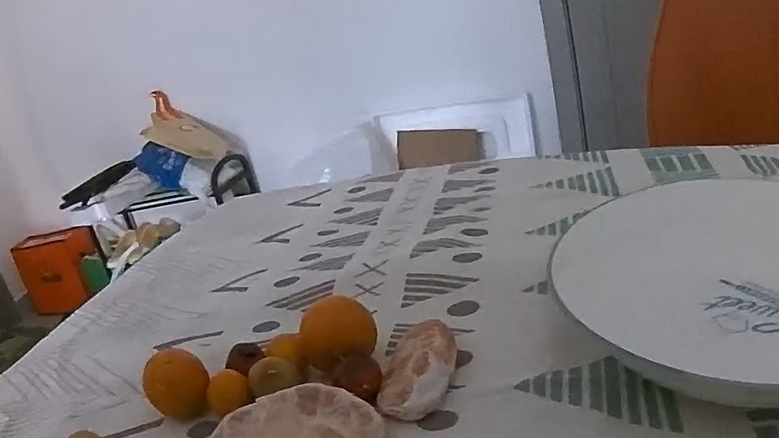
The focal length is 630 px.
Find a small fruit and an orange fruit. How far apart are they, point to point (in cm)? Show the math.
Small fruit: at (273, 373), depth ≈ 31.4 cm
Orange fruit: at (175, 381), depth ≈ 31.6 cm
Offset across the image ≈ 5.5 cm
Depth offset = 31.6 - 31.4 = 0.2 cm
Straight-line distance = sqrt(offset across the image^2 + depth offset^2) = sqrt(5.5^2 + 0.2^2) = 5.5 cm
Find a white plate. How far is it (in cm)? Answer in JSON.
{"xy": [739, 293], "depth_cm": 30.9}
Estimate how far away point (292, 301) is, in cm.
41.2
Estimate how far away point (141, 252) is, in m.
1.919
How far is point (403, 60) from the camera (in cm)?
172.7
